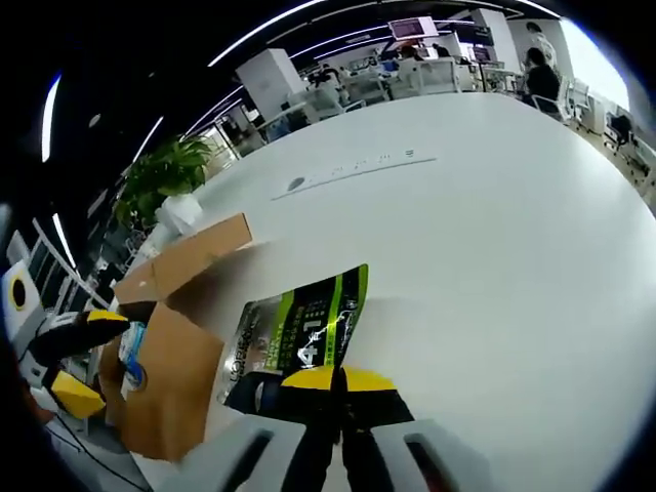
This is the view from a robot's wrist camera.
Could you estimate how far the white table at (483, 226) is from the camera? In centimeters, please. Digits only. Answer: 16.7
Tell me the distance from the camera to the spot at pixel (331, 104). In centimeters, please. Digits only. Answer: 191.8
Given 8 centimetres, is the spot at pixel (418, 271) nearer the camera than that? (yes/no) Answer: no
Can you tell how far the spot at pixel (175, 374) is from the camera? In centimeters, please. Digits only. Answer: 13.9
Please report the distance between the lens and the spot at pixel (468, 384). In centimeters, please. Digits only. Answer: 10.0
